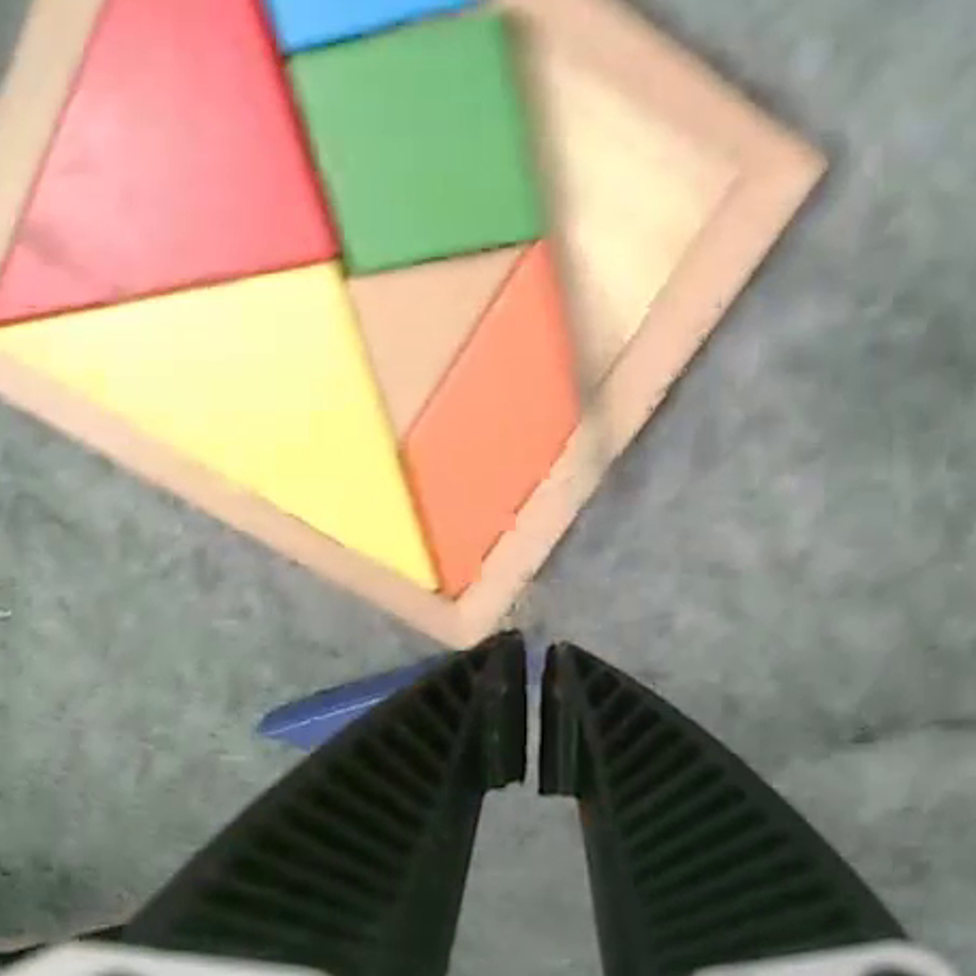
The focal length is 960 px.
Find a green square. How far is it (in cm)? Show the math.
Pixel: (416, 116)
Edges: (317, 164), (527, 121)
Span in pixels = √((527 - 317)² + (164 - 121)²) = 214 px
Actual span ≈ 3.7 cm
Distance from the camera = focal length × actual span / span in pixels = 960 × 3.7 / 214 = 16.6 cm
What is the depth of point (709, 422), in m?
0.198
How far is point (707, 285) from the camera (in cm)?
17.9
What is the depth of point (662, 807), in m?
0.102
